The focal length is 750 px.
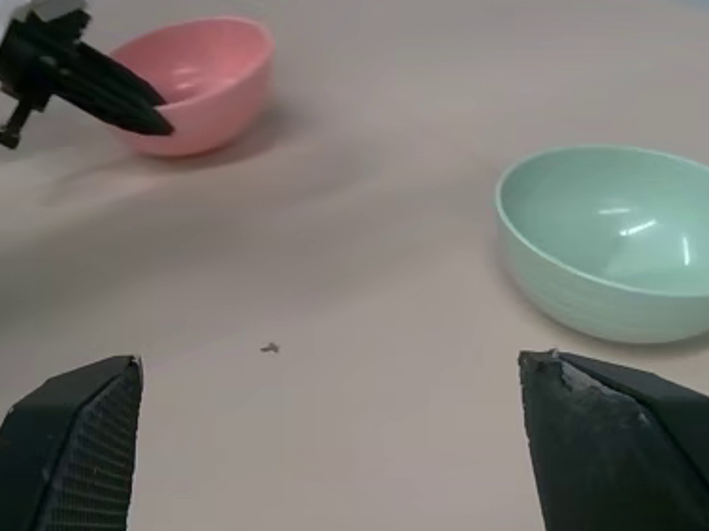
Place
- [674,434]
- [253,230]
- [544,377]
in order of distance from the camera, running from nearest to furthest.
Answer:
[674,434], [544,377], [253,230]

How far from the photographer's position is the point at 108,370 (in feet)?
0.293

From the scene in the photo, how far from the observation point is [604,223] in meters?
0.431

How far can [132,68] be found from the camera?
0.528m

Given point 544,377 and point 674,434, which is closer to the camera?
point 674,434

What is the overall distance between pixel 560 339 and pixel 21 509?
0.336 metres

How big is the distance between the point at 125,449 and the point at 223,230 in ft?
1.128

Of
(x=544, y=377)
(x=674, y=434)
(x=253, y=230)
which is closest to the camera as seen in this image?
(x=674, y=434)

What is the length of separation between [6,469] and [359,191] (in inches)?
16.09

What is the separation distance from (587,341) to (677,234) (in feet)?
0.301

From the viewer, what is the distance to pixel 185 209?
1.453 ft

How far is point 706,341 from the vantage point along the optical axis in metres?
0.377

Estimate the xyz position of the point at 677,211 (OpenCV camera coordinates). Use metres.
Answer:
(0.172, -0.028, 0.423)

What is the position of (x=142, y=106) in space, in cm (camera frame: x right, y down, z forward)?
(-13.0, -9.8, 45.0)

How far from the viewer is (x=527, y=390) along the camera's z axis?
10.6cm

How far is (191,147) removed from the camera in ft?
1.578

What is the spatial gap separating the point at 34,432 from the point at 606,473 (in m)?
0.058

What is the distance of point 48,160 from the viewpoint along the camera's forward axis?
47.7 centimetres

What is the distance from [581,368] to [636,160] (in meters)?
0.368

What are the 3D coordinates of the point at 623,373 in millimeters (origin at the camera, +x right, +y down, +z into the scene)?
(29, 12, 85)

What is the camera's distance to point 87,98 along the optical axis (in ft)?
1.424
